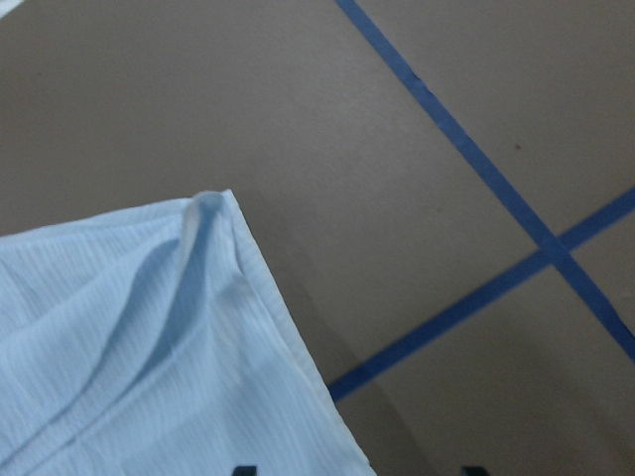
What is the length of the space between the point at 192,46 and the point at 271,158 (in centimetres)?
11.1

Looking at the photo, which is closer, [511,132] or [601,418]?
[601,418]

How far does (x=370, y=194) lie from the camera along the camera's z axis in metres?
0.27

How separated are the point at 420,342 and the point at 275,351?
0.08 metres

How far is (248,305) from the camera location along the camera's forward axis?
0.26 metres

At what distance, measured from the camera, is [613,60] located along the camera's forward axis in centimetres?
25.3

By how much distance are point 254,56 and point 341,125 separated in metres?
0.08

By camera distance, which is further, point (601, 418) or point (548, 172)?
point (548, 172)

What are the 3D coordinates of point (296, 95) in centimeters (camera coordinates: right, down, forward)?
(-1.5, -9.1, 29.6)

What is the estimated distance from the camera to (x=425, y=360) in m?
0.24

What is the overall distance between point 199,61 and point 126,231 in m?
0.13

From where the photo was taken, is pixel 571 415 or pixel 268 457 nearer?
pixel 571 415

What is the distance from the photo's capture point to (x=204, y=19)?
1.083 feet

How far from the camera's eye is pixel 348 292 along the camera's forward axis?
257mm

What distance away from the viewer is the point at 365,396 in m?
0.24

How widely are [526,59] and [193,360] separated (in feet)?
0.85

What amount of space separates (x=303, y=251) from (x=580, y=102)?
0.17 metres

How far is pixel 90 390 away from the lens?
277 millimetres

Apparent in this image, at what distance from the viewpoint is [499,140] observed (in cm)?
25.8

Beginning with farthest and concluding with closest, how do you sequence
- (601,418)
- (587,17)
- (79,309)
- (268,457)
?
(79,309) → (587,17) → (268,457) → (601,418)

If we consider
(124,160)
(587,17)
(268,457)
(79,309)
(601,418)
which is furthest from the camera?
(124,160)

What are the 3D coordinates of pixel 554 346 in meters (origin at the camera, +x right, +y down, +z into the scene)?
(0.116, 0.054, 0.226)

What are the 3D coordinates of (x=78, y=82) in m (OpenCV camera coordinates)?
(-0.180, -0.116, 0.344)
